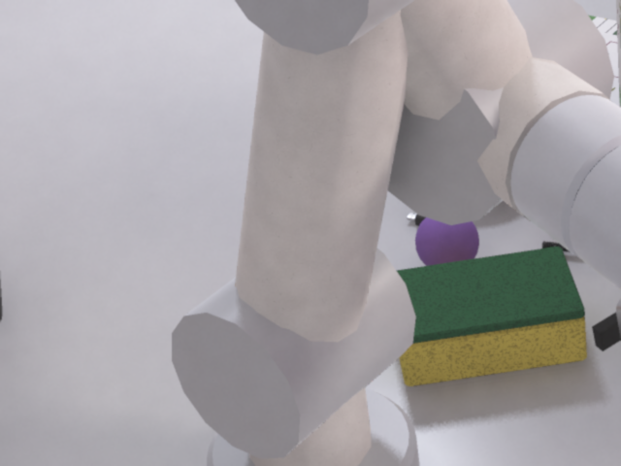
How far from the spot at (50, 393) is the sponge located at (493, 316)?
A string stretched from the sponge located at (493, 316) to the spot at (50, 393) would measure 0.287 meters.
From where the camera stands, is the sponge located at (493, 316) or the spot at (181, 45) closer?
Weighing the sponge located at (493, 316) against the spot at (181, 45) for camera distance, the nearer is the sponge located at (493, 316).
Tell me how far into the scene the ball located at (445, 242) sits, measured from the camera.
The range from the camera to the ball located at (445, 242) is 1.190 meters.
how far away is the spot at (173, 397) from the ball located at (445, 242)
distance from the ball located at (445, 242) to the spot at (173, 397) is roughly 0.206 meters
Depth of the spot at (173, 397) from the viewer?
Judging by eye, the spot at (173, 397) is 1.140 meters from the camera.
